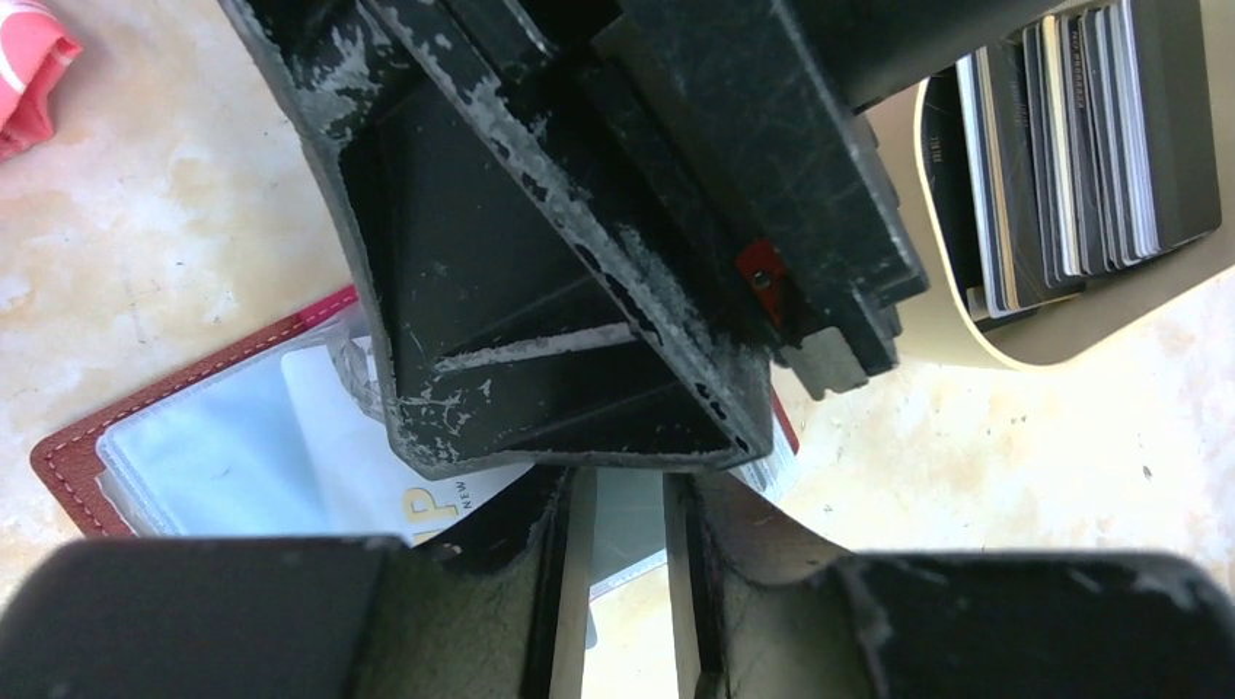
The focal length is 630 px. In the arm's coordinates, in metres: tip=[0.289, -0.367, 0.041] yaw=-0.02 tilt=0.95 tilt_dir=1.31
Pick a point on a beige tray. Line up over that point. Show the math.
Beige tray: pixel (1043, 341)
Where the gripper would land: (596, 422)
Gap right in the picture ~ 0.135 m
Gap up in the picture ~ 0.024 m
Picture right, in the arm's axes = (cos(yaw), sin(yaw)) = (cos(-0.02), sin(-0.02)) = (1.000, -0.020)
Picture up, in the arm's axes = (-sin(yaw), cos(yaw)) = (0.020, 1.000)
Move = gap right * picture right + gap up * picture up = 0.135 * (1.000, -0.020) + 0.024 * (0.020, 1.000) = (0.135, 0.021) m
Goal = tip + move = (0.289, -0.367) + (0.135, 0.021) = (0.424, -0.346) m
Distance to move = sqrt(0.135**2 + 0.021**2) = 0.137 m
Lined up before moving (within 0.02 m)? 0.137 >= 0.02, so no
